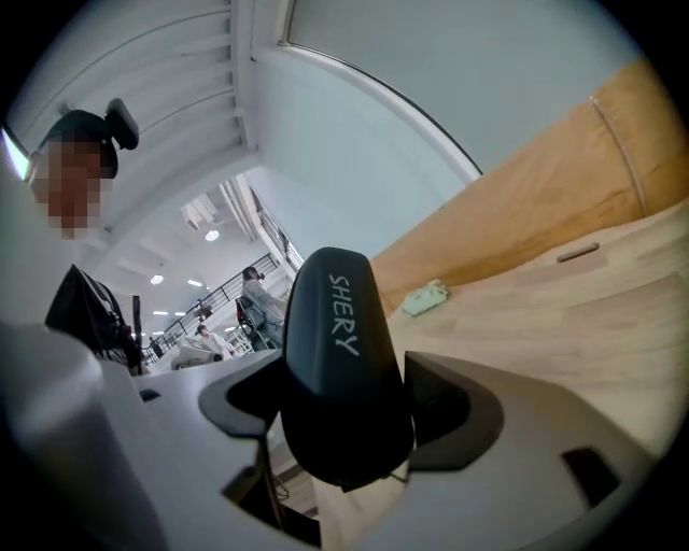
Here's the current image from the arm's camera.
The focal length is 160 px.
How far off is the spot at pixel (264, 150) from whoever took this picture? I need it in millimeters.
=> Roughly 1290 mm.
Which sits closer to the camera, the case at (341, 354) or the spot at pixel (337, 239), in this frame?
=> The case at (341, 354) is nearer.
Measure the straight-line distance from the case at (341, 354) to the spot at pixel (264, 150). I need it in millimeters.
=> That's roughly 1911 mm.
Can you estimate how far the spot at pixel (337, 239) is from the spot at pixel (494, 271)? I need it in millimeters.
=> Close to 1062 mm.
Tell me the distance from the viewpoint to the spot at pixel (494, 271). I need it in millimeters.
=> Looks like 415 mm.
